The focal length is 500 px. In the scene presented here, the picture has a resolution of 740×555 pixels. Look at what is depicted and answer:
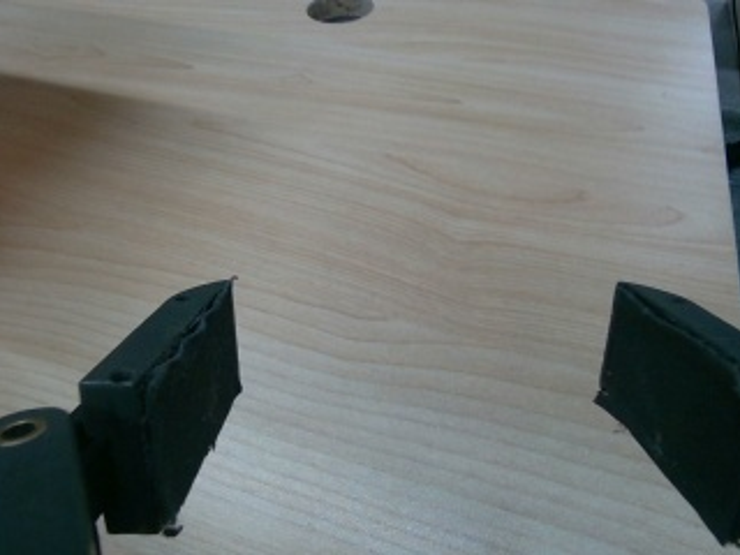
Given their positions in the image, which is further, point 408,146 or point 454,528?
point 408,146

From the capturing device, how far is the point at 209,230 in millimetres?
237

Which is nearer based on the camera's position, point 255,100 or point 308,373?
point 308,373

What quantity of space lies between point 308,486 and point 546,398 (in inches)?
3.43

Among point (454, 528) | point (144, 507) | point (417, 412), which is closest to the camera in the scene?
point (144, 507)

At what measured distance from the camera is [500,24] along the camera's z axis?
13.66 inches

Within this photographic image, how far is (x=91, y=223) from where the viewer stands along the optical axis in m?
0.24

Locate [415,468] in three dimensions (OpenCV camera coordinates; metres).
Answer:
(0.015, 0.062, 0.164)

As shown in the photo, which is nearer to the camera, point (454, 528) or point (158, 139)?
point (454, 528)

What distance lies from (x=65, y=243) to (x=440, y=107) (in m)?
0.21

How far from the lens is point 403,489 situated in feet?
0.53

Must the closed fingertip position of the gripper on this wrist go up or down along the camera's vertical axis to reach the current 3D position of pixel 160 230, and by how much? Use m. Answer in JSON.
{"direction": "up", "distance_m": 0.029}

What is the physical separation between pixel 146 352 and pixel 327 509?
0.353 feet

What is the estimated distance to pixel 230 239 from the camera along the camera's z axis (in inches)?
9.15

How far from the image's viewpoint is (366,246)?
0.23m

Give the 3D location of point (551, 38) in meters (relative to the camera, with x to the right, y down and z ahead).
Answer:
(0.121, -0.160, 0.332)

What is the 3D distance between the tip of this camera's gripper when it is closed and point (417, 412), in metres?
0.08

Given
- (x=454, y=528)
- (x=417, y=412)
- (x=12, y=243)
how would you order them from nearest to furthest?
(x=454, y=528) < (x=417, y=412) < (x=12, y=243)

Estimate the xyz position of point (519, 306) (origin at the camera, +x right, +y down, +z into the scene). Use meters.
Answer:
(0.060, 0.012, 0.202)

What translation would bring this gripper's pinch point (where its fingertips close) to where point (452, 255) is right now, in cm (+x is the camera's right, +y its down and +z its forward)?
(2.6, -1.6, 10.8)

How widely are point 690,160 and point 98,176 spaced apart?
12.08 inches

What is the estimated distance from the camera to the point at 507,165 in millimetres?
255

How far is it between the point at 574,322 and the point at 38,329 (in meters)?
0.22

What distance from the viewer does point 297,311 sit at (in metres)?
0.20

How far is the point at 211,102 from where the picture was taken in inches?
11.97

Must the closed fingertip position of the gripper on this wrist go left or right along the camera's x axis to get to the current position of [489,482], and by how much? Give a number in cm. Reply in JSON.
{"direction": "right", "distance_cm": 2.8}

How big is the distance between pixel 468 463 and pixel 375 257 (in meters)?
0.10
